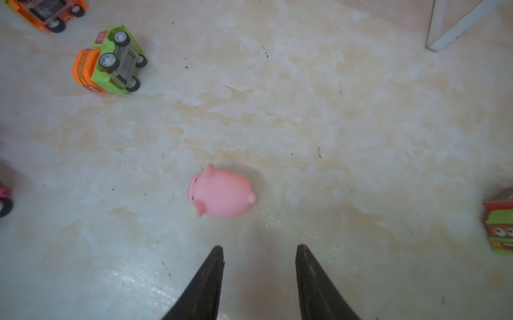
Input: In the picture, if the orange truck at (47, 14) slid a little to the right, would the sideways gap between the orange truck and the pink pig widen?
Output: no
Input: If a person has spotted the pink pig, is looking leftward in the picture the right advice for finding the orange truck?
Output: yes
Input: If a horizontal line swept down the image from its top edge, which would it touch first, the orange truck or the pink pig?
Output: the orange truck
